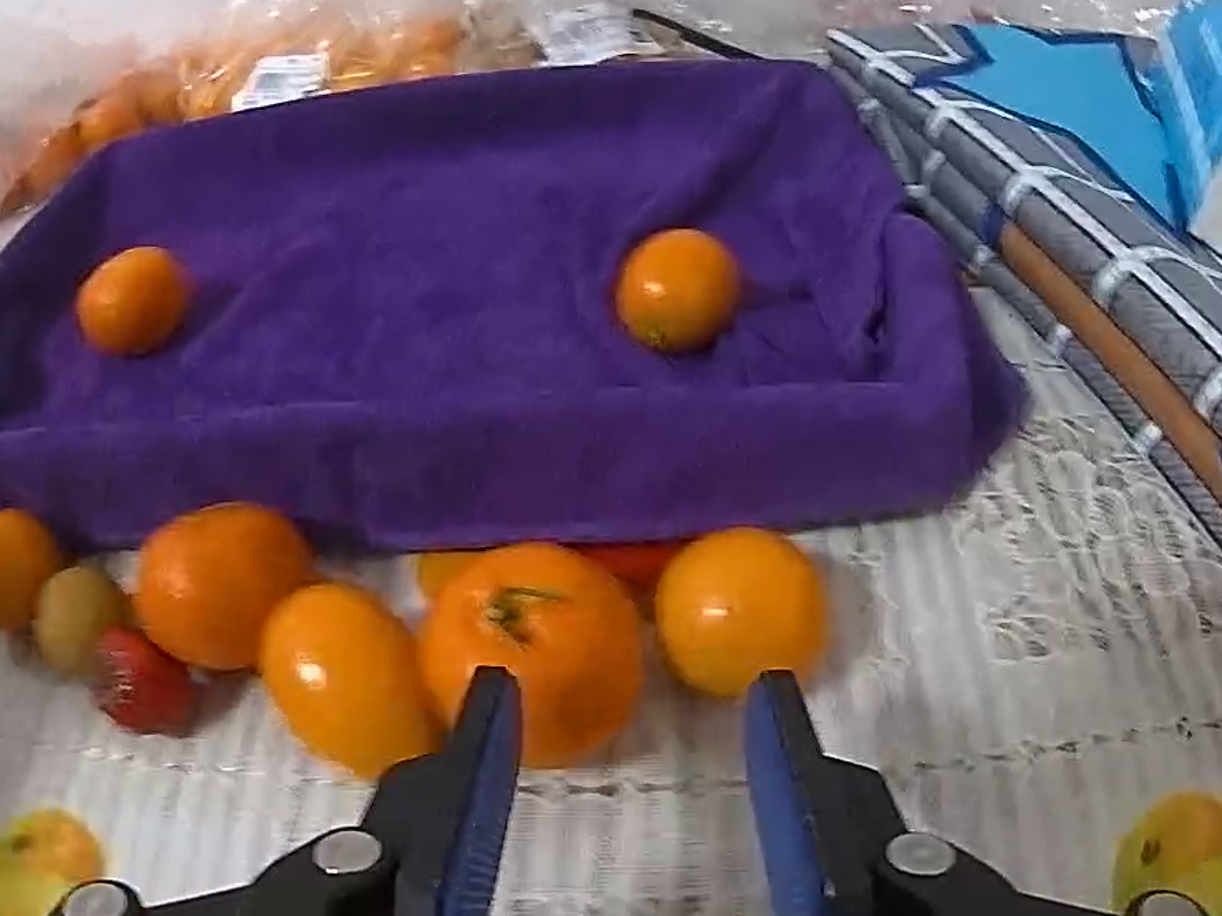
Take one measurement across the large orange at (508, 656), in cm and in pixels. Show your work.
Physical size ~ 4.1 cm
Edges: (418, 656), (646, 656)
Size in the image = 646 - 418 = 228 px
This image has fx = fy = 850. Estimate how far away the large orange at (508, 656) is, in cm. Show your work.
Depth = focal length * physical size / size in the image = 850 * 4.1 / 228 = 15.3 cm
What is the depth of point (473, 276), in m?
0.267
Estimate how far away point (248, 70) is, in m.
0.383
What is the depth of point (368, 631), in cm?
15.2
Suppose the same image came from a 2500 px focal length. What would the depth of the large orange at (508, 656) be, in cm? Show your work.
Depth = focal length * physical size / size in the image = 2500 * 4.1 / 228 = 45.0 cm
